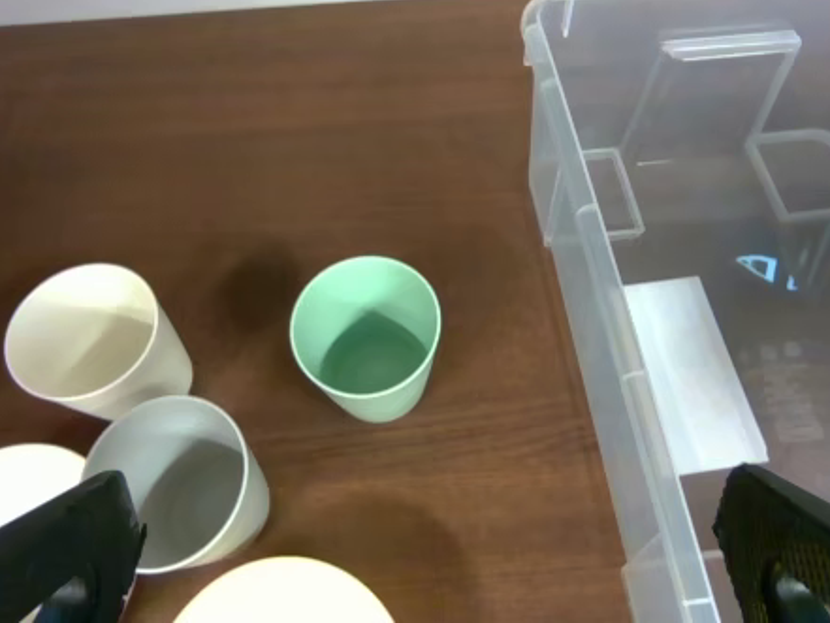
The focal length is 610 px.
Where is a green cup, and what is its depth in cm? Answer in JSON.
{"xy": [367, 311], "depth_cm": 36.9}
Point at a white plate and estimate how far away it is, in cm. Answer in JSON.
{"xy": [285, 588], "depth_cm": 30.4}
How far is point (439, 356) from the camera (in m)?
0.394
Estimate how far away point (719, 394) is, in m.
0.377
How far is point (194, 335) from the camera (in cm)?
40.4
